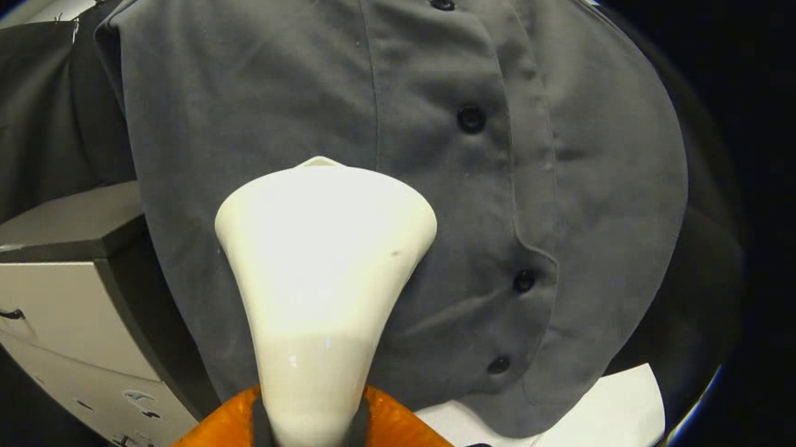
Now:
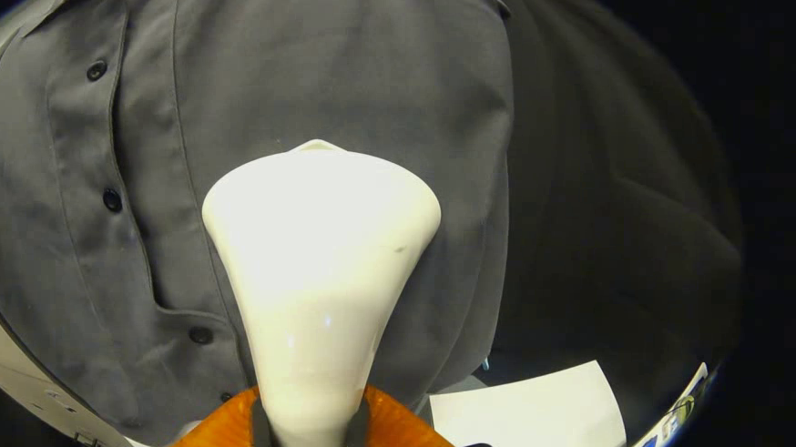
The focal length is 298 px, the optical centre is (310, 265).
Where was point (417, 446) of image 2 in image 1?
on the gripper
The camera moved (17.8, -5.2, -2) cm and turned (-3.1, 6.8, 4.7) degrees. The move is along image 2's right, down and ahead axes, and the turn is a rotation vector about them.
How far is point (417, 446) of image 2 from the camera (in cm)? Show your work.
Same point in image 1: it moves with the camera, so can't triangulate
Depth ≈ 7.7 cm
